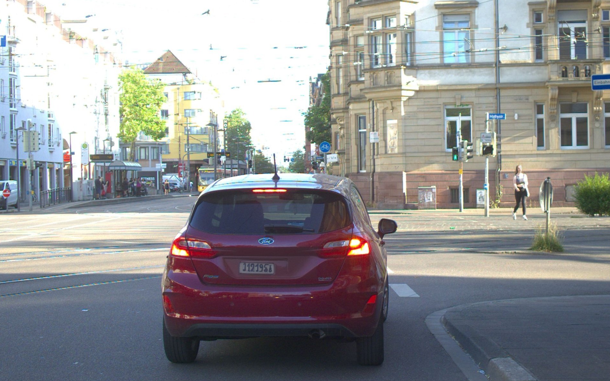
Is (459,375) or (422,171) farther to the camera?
(422,171)

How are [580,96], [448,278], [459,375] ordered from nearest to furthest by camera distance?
[459,375] < [448,278] < [580,96]

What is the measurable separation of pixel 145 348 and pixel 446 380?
9.27ft

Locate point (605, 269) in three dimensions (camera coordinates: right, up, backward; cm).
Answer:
(472, -123, -1730)

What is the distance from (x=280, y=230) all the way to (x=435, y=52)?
1672 inches

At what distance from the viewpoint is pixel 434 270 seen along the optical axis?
16929 millimetres

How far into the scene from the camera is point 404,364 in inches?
341

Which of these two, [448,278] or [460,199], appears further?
[460,199]

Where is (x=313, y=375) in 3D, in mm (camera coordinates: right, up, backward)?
(60, -1357, -8133)

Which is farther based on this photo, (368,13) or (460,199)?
(368,13)

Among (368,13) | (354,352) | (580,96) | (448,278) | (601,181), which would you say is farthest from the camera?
(368,13)

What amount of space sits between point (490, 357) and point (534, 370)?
2.26 ft

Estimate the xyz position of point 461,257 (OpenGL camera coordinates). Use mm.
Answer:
(2716, -1151, -19124)

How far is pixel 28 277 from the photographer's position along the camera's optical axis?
1644cm

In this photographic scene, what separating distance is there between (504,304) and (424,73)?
3742 centimetres

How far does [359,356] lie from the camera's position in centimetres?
895

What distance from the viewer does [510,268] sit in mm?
17351

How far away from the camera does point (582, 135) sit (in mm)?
48547

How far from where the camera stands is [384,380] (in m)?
8.01

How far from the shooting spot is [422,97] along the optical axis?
162 ft

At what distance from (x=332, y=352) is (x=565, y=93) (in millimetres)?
40402

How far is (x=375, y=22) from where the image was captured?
165 ft

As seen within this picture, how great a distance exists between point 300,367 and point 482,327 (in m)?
2.45
